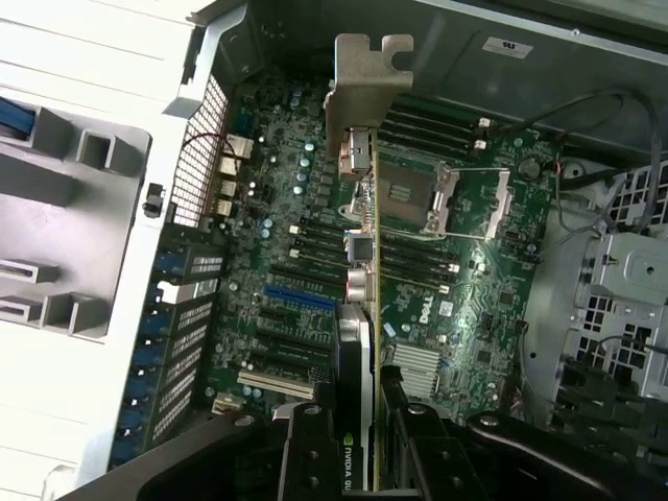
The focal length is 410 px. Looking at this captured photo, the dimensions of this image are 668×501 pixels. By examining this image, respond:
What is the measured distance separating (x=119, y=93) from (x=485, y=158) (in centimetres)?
36.2

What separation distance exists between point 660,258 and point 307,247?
0.931 feet

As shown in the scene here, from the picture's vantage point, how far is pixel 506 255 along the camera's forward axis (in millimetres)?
388

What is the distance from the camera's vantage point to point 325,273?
15.09 inches

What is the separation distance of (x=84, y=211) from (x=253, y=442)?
1.255ft

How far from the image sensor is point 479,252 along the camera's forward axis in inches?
15.26

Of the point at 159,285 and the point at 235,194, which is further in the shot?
the point at 235,194

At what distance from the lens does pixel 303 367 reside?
382 mm

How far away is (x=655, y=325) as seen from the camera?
31.9 centimetres

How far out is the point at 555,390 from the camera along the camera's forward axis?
1.328 feet

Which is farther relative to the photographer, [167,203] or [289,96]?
[289,96]

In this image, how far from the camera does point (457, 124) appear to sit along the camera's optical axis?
0.39 metres

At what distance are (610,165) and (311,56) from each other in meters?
0.32

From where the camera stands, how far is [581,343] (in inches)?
15.56

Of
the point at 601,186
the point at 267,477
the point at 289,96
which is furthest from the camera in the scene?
the point at 601,186

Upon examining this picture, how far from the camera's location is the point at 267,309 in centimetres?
38.1

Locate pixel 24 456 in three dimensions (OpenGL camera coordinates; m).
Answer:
(-0.303, -0.198, -0.400)

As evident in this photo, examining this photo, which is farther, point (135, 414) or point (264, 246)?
point (264, 246)

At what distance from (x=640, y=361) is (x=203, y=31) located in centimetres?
40.2

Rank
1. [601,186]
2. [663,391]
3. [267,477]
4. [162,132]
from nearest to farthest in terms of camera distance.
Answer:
[267,477], [162,132], [663,391], [601,186]

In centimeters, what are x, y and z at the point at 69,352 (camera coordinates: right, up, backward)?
(-25.9, -9.5, -40.0)

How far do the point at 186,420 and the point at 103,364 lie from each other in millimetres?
146

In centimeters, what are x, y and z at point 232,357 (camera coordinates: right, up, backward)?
(-9.4, -9.5, -38.2)
